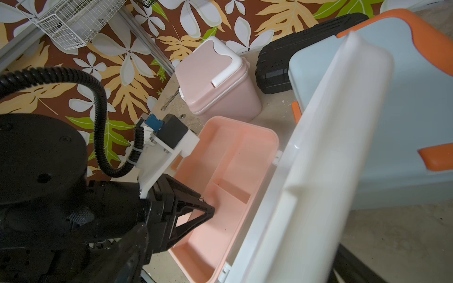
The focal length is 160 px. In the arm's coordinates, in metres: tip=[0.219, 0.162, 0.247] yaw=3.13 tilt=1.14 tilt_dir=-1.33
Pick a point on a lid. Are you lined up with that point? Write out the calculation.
Lid: pixel (203, 72)
Going straight down, the gripper lands at: (266, 243)
Error right in the image: about -0.101 m
Error up in the image: about 0.327 m
Image right, in the arm's axes = (cos(yaw), sin(yaw)) = (cos(3.13), sin(3.13)) = (-1.000, 0.012)
Image up, in the arm's axes = (-sin(yaw), cos(yaw)) = (-0.012, -1.000)
Move = error right * image right + error up * image up = -0.101 * (-1.000, 0.012) + 0.327 * (-0.012, -1.000) = (0.097, -0.328) m
Target = tip + move = (0.219, 0.162) + (0.097, -0.328) = (0.316, -0.166) m
Distance to move = sqrt(0.097^2 + (-0.328)^2) = 0.342 m
Lined up (within 0.02 m)? 0.342 >= 0.02, so no
